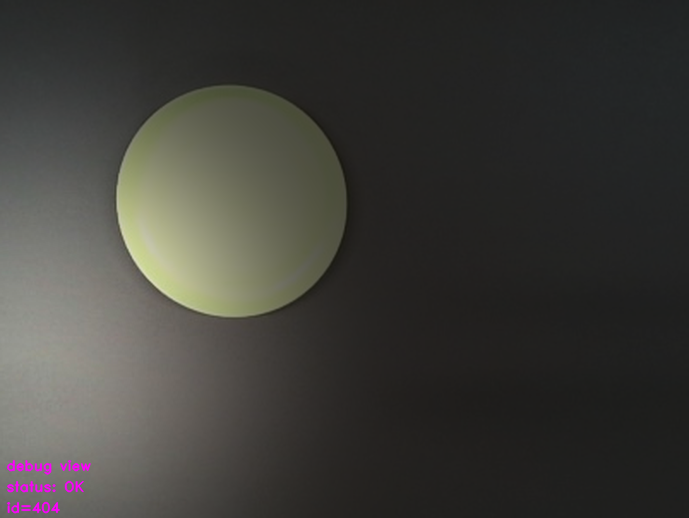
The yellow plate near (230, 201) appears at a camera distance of 0.545 m.
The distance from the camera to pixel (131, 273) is 0.552 m.
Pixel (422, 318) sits 0.575 m from the camera.
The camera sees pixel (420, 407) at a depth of 0.588 m.
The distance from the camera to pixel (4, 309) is 0.549 m.
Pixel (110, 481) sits 0.580 m from the camera.
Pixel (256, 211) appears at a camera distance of 0.548 m.
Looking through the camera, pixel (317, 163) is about 0.542 m away.
